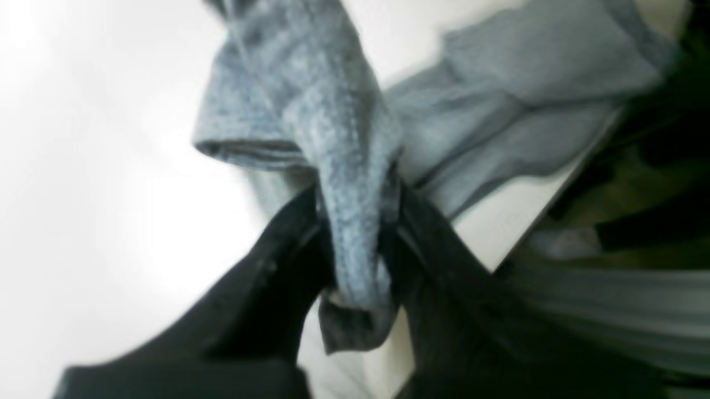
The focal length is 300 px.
Which is farther from the spot the photo was taken from, point (507, 223) or point (179, 298)?
point (507, 223)
What is the direct line distance between point (488, 204) and point (179, 298), in mm? Just the number.
268
does the camera sit more than 100 millimeters from point (488, 204)
True or false?
True.
